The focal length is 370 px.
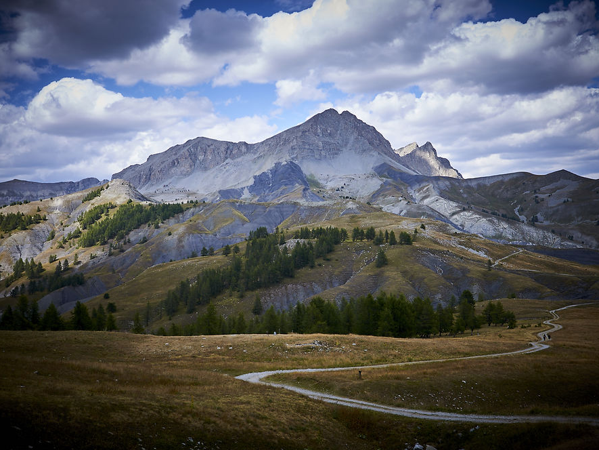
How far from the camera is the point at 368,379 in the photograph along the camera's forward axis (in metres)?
34.6

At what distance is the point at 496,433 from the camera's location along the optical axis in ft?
76.4

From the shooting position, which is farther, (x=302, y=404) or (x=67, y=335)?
(x=67, y=335)

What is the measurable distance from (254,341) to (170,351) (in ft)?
39.6

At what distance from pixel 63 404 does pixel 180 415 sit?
593cm

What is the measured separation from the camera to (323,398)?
3071 cm

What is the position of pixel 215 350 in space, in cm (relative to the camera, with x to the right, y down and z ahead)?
(-1144, 1731, 5017)

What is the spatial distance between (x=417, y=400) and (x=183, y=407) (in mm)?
19167

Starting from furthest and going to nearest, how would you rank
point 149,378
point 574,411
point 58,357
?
point 58,357 → point 149,378 → point 574,411

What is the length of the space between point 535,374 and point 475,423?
48.3 ft

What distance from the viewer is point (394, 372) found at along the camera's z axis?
122ft

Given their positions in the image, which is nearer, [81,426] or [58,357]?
[81,426]

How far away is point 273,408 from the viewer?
25.4 meters

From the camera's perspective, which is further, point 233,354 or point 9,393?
point 233,354

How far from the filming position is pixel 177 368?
3920 cm

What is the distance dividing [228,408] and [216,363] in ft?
69.7

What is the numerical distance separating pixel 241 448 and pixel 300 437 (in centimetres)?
434

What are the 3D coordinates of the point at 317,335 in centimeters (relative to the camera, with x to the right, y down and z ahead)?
(302, 1892, 6224)

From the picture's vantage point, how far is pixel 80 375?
28.5 metres

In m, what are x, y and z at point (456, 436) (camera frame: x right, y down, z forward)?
(10.34, 13.94, 23.87)

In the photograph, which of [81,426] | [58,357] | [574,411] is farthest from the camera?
[58,357]

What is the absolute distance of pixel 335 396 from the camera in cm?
3144

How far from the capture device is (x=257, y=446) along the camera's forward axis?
20.5 m
